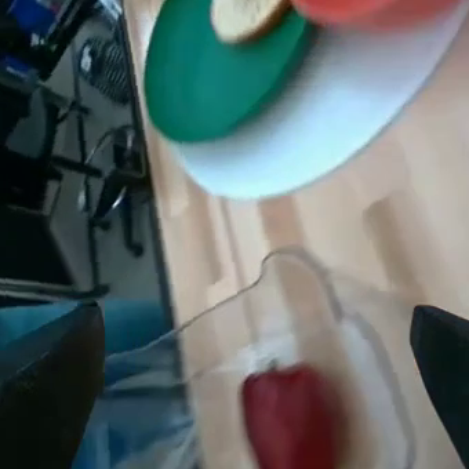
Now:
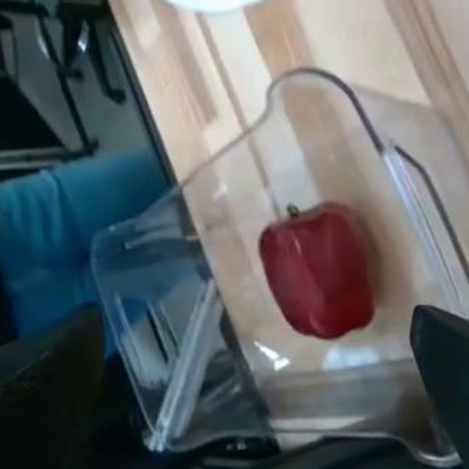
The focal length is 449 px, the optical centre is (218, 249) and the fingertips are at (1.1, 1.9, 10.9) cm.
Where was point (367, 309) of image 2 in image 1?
[331, 468]
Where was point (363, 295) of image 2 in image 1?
[328, 454]
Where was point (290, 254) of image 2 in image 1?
[267, 401]
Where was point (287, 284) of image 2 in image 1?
[262, 430]
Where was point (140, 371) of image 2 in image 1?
out of view
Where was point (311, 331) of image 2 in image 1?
out of view
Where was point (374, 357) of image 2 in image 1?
out of view
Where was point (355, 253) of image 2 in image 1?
[323, 412]
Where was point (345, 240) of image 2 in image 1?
[316, 399]
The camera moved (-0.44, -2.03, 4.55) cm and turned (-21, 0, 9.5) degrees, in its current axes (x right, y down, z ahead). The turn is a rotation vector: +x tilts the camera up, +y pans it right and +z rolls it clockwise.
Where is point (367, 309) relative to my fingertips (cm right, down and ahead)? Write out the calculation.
In image 1: (331, 468)
Lens distortion: small
With the camera's turn undone = (331, 468) rotated by (21, 0, -9.5) degrees = (339, 270)
Disparity in y = 270 - 309 = -39 px
Pixels from centre = 270 - 249 = 21 px
Depth = (focal length · move down - pixels from centre · move ahead) / disparity = (449 · (-2.03) - 21 · 4.55) / (-39) = (-911.47 - 95.55) / (-39) = -1007.02 / (-39) = 25.8 cm
Right of the camera = (x - centre x) · depth / focal length = (367 - 218) · 25.8 / 449 = 8.6 cm
Down from the camera = (y - centre y) · depth / focal length = (309 - 249) · 25.8 / 449 = 3.4 cm
From the fingertips = (right, down, depth) - fingertips = (8.6, 3.4, 25.8) - (1.1, 1.9, 10.9) = (7.5, 1.5, 14.9) cm
Is that point where the fingertips would close? no
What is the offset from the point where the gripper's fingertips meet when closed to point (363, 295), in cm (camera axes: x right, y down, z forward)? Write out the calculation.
In image 1: (328, 454)
Lens distortion: small
With the camera's turn undone = (328, 454) rotated by (21, 0, -9.5) degrees = (336, 259)
Disparity in y = 259 - 295 = -36 px
Pixels from centre = 259 - 249 = 10 px
Depth = (focal length · move down - pixels from centre · move ahead) / disparity = (449 · (-2.03) - 10 · 4.55) / (-36) = (-911.47 - 45.5) / (-36) = -956.97 / (-36) = 26.6 cm
Right of the camera = (x - centre x) · depth / focal length = (363 - 218) · 26.6 / 449 = 8.6 cm
Down from the camera = (y - centre y) · depth / focal length = (295 - 249) · 26.6 / 449 = 2.7 cm
From the fingertips = (right, down, depth) - fingertips = (8.6, 2.7, 26.6) - (1.1, 1.9, 10.9) = (7.5, 0.8, 15.7) cm
Is that point where the fingertips would close? no
